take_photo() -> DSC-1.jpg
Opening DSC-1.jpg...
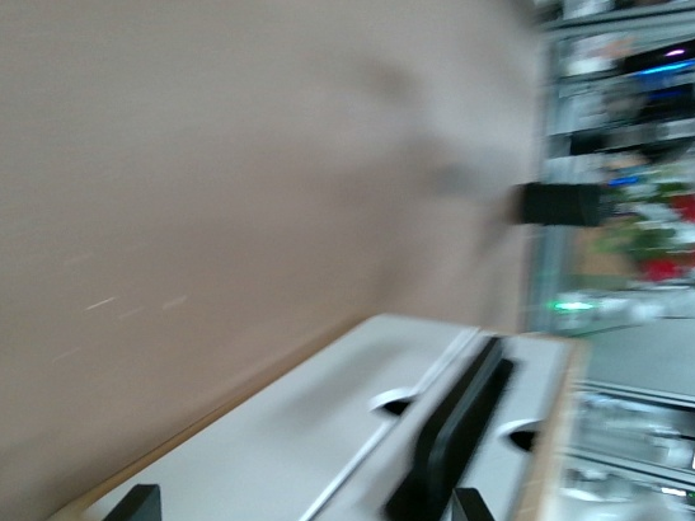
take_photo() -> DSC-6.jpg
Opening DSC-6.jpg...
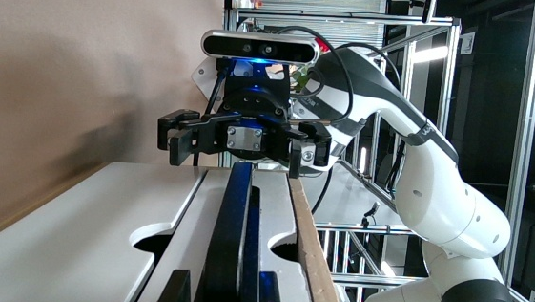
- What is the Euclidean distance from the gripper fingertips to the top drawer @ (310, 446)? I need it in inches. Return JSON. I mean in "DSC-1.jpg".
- {"answer_in": 5.1}
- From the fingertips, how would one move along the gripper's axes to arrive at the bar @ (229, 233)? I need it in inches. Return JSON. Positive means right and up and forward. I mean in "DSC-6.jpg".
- {"right_in": 0.1, "up_in": 1.1, "forward_in": 0.0}
